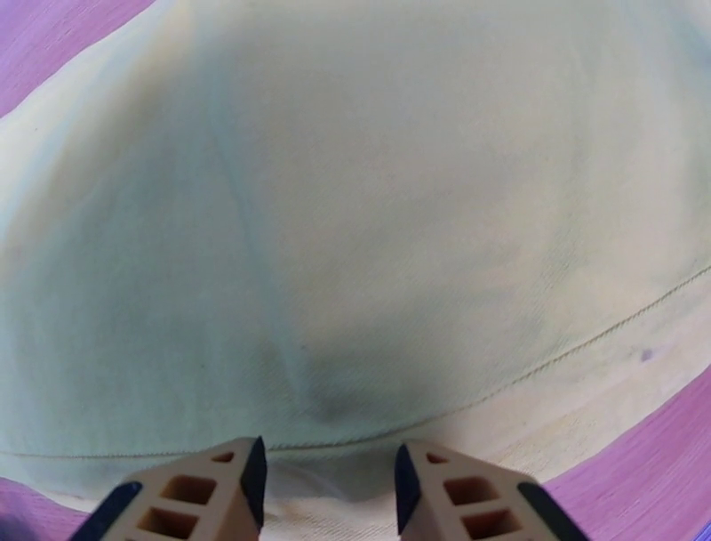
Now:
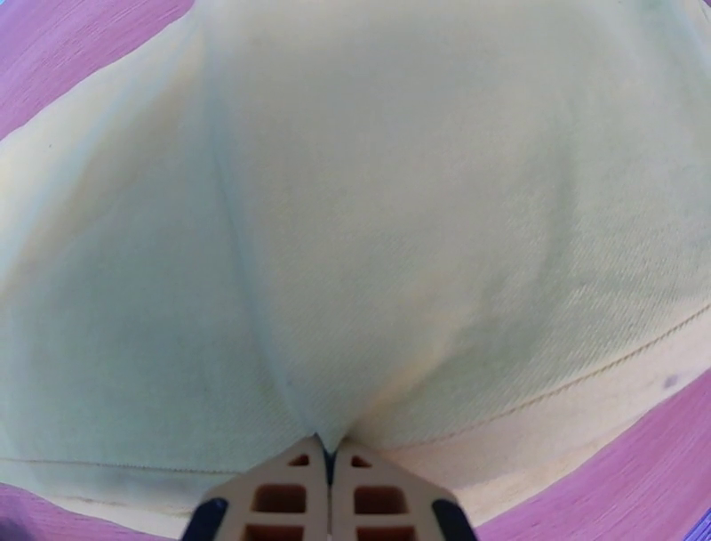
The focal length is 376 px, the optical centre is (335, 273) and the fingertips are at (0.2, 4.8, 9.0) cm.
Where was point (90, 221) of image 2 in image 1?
[74, 201]
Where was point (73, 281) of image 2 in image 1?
[59, 266]
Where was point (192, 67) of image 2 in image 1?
[174, 34]
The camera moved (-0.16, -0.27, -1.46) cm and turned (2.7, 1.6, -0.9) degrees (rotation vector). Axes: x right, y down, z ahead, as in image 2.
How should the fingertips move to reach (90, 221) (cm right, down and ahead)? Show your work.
Match in image 1: (74, 201)
Lens distortion: too large to triangulate
Estimated depth ≈ 14.0 cm
Right of the camera ≈ -11.1 cm
Down from the camera ≈ -2.4 cm
From the fingertips = (right, down, depth) − fingertips = (-11.1, -2.4, 14.0) − (0.2, 4.8, 9.0) = (-11.3, -7.2, 5.0) cm
Is that point where the fingertips would close? no
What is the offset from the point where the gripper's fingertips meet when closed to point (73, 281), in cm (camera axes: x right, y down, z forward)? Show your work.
Match in image 1: (59, 266)
Lens distortion: too large to triangulate
Estimated depth ≈ 13.9 cm
Right of the camera ≈ -12.1 cm
Down from the camera ≈ 0.4 cm
From the fingertips = (right, down, depth) − fingertips = (-12.1, 0.4, 13.9) − (0.2, 4.8, 9.0) = (-12.3, -4.4, 4.9) cm
Is that point where the fingertips would close? no
